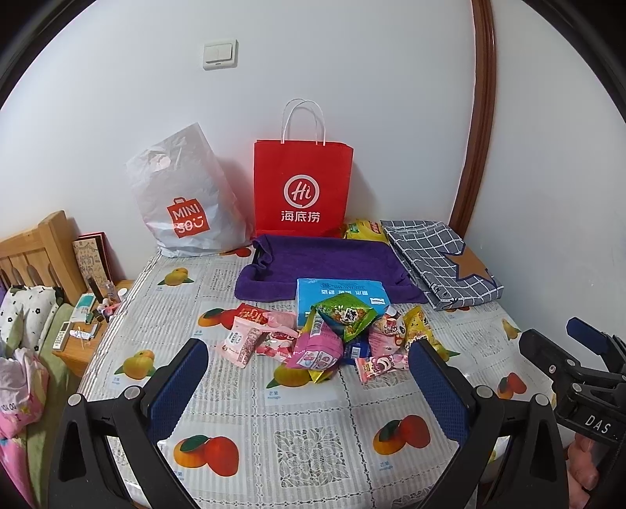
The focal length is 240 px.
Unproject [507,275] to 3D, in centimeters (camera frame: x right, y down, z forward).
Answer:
(60.9, 1.1, 55.5)

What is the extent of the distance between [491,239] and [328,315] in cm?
66.1

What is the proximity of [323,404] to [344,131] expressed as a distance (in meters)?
0.633

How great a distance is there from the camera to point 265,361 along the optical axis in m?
0.338

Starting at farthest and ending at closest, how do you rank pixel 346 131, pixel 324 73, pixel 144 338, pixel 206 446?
pixel 346 131, pixel 324 73, pixel 144 338, pixel 206 446

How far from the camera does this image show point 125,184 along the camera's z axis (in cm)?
54.8

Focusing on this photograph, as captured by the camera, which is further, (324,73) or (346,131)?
(346,131)

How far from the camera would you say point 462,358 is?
0.343 m

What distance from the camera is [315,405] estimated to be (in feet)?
0.915

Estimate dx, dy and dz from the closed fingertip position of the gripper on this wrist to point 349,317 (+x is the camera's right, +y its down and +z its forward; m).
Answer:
(0.054, 0.026, 0.183)

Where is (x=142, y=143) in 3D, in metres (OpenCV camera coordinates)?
(-0.477, -0.367, 0.490)

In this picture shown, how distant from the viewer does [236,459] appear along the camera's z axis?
0.207 meters

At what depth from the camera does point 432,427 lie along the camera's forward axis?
24.8 cm

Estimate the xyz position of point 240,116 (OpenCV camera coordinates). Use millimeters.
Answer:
(-178, -403, 511)

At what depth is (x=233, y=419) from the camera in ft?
0.827

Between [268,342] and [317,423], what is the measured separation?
14.1 centimetres

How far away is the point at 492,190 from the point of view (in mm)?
587

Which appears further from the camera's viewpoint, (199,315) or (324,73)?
(324,73)

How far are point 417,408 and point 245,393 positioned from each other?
24.0 cm

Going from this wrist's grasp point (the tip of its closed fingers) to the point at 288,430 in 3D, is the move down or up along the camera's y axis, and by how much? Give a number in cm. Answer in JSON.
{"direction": "down", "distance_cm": 16.0}

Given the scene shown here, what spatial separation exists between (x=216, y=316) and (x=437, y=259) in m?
0.566

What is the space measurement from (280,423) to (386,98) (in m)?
0.766

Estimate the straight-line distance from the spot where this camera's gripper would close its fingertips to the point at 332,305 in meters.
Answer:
0.197

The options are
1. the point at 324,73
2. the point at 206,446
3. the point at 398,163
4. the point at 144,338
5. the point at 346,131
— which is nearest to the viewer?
the point at 206,446

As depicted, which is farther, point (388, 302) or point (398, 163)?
point (398, 163)

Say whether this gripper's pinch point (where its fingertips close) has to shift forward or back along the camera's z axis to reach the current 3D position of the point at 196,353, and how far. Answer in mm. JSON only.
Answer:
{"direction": "back", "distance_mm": 37}

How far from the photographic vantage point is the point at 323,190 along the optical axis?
1.827 feet
